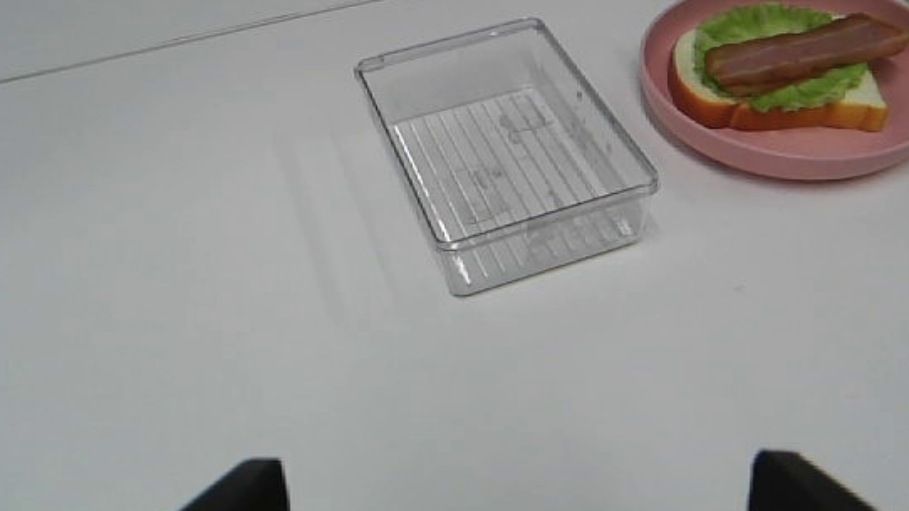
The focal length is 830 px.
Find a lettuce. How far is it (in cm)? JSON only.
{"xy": [758, 20], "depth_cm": 59.6}
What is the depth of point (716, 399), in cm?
42.2
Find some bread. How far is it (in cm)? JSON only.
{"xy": [862, 109], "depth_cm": 54.0}
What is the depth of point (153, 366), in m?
0.451
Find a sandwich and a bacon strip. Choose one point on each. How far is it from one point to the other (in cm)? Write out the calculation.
Sandwich: at (765, 64), depth ≈ 54.9 cm
Bacon strip: at (851, 39), depth ≈ 56.2 cm
Difference in the image plane ≈ 6.4 cm
Depth difference = 56.2 - 54.9 = 1.3 cm
Straight-line distance = sqrt(difference in the image plane^2 + depth difference^2) = sqrt(6.4^2 + 1.3^2) = 6.5 cm
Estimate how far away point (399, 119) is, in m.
0.587
